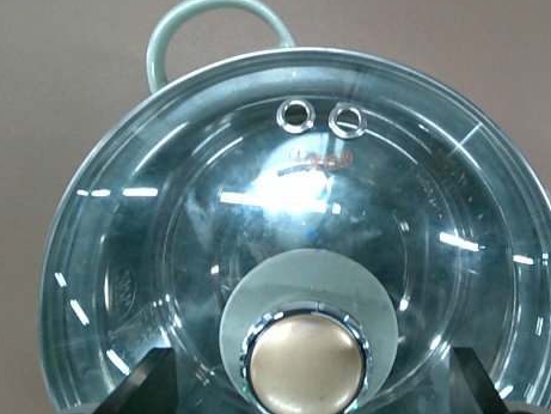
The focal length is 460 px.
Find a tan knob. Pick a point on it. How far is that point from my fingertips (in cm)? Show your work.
Where the fingertips would meet: pixel (314, 357), depth ≈ 16.4 cm
Tan knob: pixel (305, 370), depth ≈ 15.1 cm
Forward = object depth - fingertip depth = 15.1 - 16.4 = -1.3 cm
Right of the fingertips ≈ -0.2 cm
Down from the fingertips ≈ -0.1 cm
Straight-line distance = √(forward² + right² + down²) = √((-1.3)² + (-0.2)² + (-0.1)²) = 1.3 cm
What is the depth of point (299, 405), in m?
0.151
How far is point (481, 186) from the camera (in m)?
0.213
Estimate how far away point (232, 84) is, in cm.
19.4
